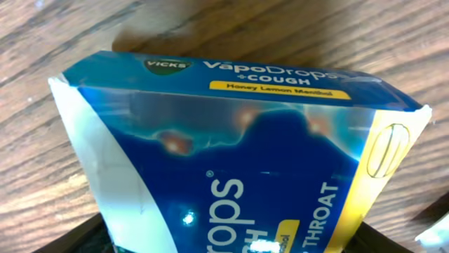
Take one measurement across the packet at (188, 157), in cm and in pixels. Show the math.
Real span ≈ 7.6 cm
Opposite edges: (74, 148), (392, 173)
Span in the image = √((392 − 74)² + (173 − 148)²) = 319 px
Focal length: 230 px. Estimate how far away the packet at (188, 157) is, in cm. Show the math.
Distance from the camera = focal length × real span ÷ span in the image = 230 × 7.6 ÷ 319 = 5.5 cm
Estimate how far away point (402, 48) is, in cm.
7.2
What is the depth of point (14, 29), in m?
0.068
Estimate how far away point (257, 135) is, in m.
0.050
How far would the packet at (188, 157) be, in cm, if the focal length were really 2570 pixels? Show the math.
Distance from the camera = focal length × real span ÷ span in the image = 2570 × 7.6 ÷ 319 = 61.2 cm
